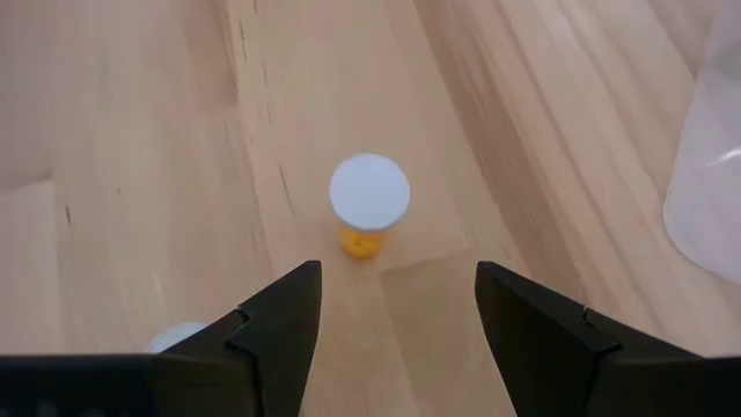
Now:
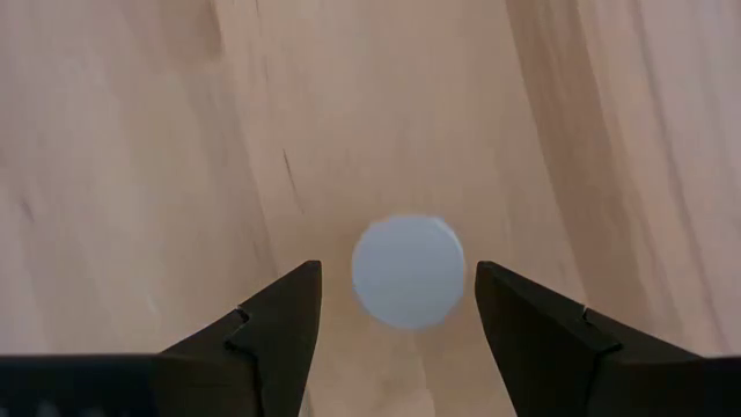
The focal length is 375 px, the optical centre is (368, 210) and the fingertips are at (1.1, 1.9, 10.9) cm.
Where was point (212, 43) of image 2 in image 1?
[230, 95]
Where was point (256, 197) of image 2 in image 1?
[256, 201]
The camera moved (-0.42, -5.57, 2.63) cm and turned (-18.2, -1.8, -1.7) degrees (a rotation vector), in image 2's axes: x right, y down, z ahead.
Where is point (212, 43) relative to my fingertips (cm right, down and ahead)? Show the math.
In image 1: (230, 95)
Lens distortion: small
Corrected for the turn = (230, 95) rotated by (18.2, 1.8, 1.7) degrees = (227, -57)
Disparity in y = -57 − 43 = -100 px
Pixels from centre = -57 − 210 = -267 px
Depth = (focal length × move down − pixels from centre × move ahead) / disparity = (375 × (-5.57) − (-267) × 2.63) / (-100) = (-2088.75 − (-702.21)) / (-100) = -1386.54 / (-100) = 13.9 cm
Right of the camera = (x − centre x) × depth / focal length = (212 − 368) × 13.9 / 375 = -5.8 cm
Down from the camera = (y − centre y) × depth / focal length = (43 − 210) × 13.9 / 375 = -6.2 cm
From the fingertips = (right, down, depth) − fingertips = (-5.8, -6.2, 13.9) − (1.1, 1.9, 10.9) = (-6.9, -8.1, 3.0) cm
Would the fingertips close on that exact spot? no
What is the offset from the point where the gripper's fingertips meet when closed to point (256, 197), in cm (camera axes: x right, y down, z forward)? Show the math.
In image 1: (256, 201)
Lens distortion: small
Corrected for the turn = (256, 201) rotated by (18.2, 1.8, 1.7) degrees = (264, 74)
Disparity in y = 74 − 197 = -123 px
Pixels from centre = 74 − 210 = -136 px
Depth = (focal length × move down − pixels from centre × move ahead) / disparity = (375 × (-5.57) − (-136) × 2.63) / (-123) = (-2088.75 − (-357.68)) / (-123) = -1731.07 / (-123) = 14.1 cm
Right of the camera = (x − centre x) × depth / focal length = (256 − 368) × 14.1 / 375 = -4.2 cm
Down from the camera = (y − centre y) × depth / focal length = (197 − 210) × 14.1 / 375 = -0.5 cm
From the fingertips = (right, down, depth) − fingertips = (-4.2, -0.5, 14.1) − (1.1, 1.9, 10.9) = (-5.3, -2.4, 3.2) cm
Would the fingertips close on that exact spot? no
